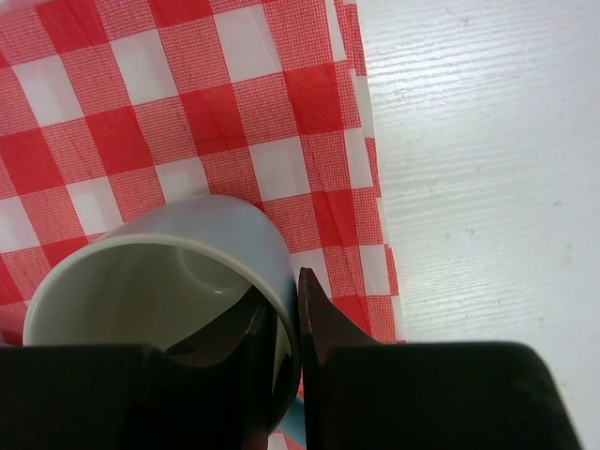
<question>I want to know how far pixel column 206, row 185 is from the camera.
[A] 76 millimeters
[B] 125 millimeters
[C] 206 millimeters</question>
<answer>C</answer>
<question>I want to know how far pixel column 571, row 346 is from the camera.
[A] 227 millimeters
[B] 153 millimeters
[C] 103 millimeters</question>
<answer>A</answer>
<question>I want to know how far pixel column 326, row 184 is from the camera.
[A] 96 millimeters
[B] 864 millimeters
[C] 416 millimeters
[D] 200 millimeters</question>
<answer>D</answer>
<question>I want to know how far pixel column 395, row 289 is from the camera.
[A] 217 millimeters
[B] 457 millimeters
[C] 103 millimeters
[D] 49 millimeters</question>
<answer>A</answer>
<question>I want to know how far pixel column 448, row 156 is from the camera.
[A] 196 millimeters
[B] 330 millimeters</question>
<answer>A</answer>
